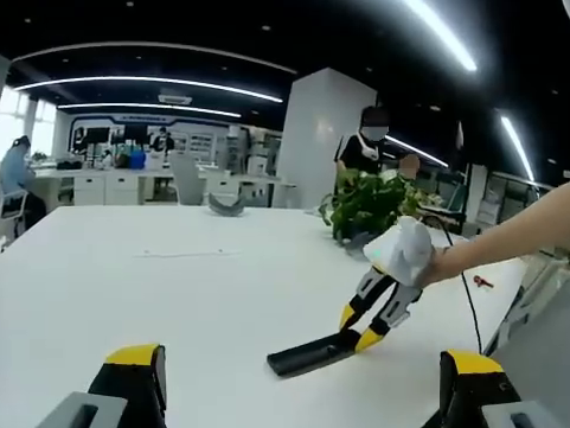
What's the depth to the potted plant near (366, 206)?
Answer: ~82.9 cm
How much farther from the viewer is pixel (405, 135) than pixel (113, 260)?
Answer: ~325.0 cm
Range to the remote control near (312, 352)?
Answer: ~30.4 cm
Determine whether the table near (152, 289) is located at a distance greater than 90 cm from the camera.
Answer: no
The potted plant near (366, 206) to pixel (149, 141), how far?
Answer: ~469.5 cm
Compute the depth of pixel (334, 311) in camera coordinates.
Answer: ~43.0 cm
